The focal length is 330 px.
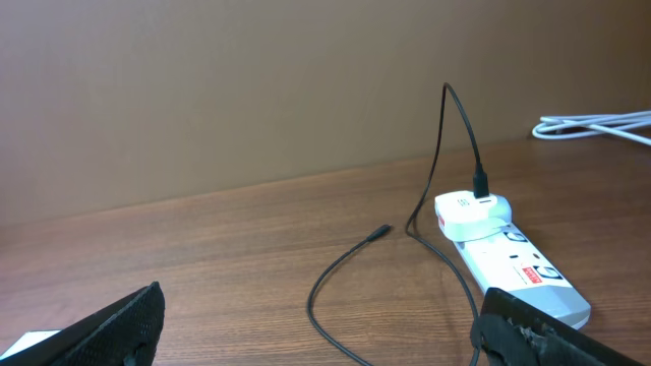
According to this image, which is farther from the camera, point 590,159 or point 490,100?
point 490,100

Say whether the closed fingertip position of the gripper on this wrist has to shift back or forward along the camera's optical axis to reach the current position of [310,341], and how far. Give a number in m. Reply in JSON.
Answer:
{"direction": "forward", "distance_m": 0.208}

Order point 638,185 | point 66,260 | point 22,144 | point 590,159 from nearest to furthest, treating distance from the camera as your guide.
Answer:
point 638,185, point 590,159, point 66,260, point 22,144

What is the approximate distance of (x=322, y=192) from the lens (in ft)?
1.86

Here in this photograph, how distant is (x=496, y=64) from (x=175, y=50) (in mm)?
540

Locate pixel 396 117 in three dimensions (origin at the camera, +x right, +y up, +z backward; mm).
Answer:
(132, 116, -590)

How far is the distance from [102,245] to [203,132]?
0.26 m

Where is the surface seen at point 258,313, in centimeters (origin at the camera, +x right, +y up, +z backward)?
(-6.7, -13.9, -34.8)

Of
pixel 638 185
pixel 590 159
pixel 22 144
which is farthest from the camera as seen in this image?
pixel 22 144

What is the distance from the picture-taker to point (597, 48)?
0.52 metres

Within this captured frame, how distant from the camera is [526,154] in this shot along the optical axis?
0.54 metres

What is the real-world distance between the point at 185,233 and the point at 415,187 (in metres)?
0.38

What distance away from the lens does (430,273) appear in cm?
34.7

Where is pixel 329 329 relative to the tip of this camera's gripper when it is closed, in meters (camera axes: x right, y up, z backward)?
(0.007, -0.105, -0.216)

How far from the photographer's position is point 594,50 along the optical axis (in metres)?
0.53

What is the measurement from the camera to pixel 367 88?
57.0cm

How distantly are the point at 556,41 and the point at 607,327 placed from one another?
45.8 centimetres

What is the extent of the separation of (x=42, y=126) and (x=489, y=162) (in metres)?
0.83

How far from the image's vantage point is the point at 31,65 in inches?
22.83

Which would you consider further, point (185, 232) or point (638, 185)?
point (185, 232)

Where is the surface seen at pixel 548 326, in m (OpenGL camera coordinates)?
(0.048, -0.030, -0.068)

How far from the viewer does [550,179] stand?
456 mm

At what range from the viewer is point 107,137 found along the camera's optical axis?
635 millimetres

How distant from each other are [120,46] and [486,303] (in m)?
0.66

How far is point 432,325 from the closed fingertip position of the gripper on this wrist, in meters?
0.24

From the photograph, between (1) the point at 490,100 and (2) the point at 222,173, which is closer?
(1) the point at 490,100

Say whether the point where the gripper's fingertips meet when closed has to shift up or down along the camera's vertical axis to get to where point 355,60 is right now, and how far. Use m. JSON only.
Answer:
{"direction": "up", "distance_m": 0.239}
